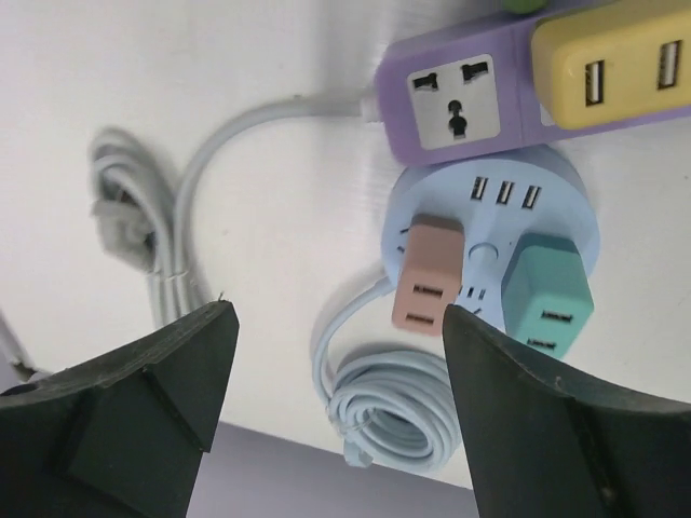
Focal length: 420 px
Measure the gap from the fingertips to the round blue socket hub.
Measured from the fingertips, the round blue socket hub is 0.105 meters away.
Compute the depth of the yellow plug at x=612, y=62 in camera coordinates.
From the viewpoint of this photo, the yellow plug at x=612, y=62 is 0.116 meters away.
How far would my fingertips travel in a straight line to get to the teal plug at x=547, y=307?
The distance from the fingertips to the teal plug at x=547, y=307 is 0.093 meters.
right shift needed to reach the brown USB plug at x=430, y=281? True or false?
True
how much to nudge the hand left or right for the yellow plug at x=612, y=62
The lateral move that lines the hand up with the yellow plug at x=612, y=62 is 0.077 meters to the right.
